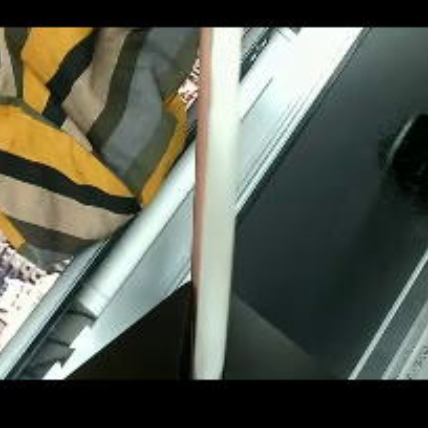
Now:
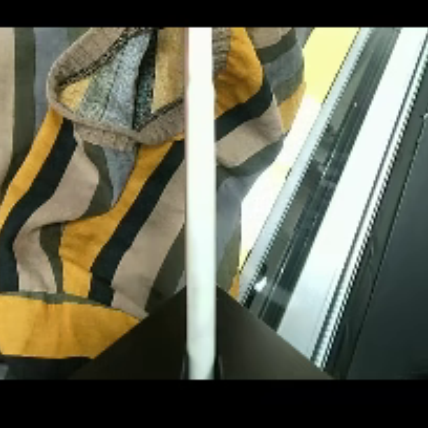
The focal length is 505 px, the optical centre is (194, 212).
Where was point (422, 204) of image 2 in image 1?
out of view
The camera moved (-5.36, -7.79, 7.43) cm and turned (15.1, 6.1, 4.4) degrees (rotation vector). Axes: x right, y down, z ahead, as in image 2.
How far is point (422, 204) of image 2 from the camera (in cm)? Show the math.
Match in image 1: out of view, so can't triangulate
Estimated depth: about 40.4 cm
